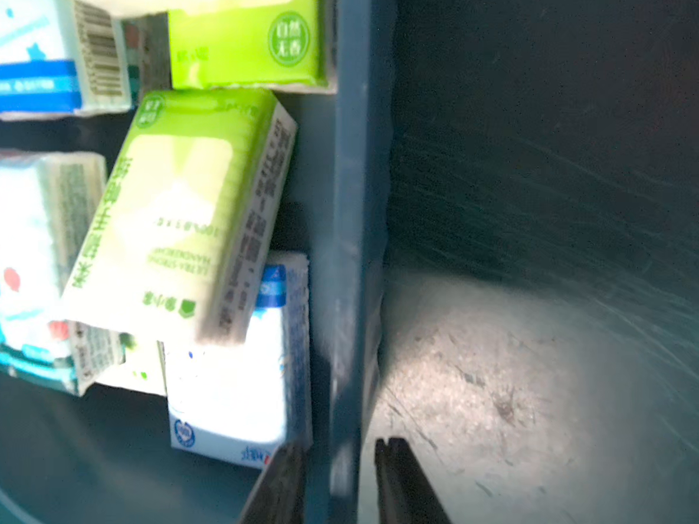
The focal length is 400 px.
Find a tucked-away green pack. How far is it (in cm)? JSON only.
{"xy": [169, 264], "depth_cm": 10.3}
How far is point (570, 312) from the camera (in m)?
0.122
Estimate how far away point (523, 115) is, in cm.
11.6
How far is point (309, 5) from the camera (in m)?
0.099
